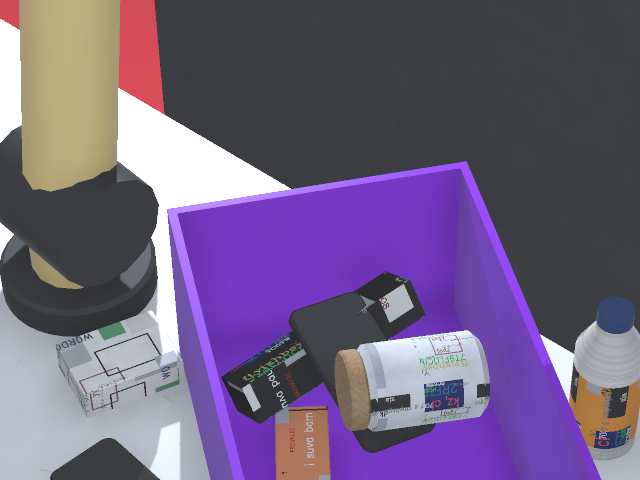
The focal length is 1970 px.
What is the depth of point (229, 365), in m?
1.742
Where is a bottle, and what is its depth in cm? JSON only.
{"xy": [607, 380], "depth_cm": 159.3}
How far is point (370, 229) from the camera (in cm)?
170.3
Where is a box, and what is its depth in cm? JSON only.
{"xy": [120, 363], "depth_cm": 170.9}
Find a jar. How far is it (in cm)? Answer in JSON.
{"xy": [412, 381], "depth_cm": 154.8}
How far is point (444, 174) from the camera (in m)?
1.678
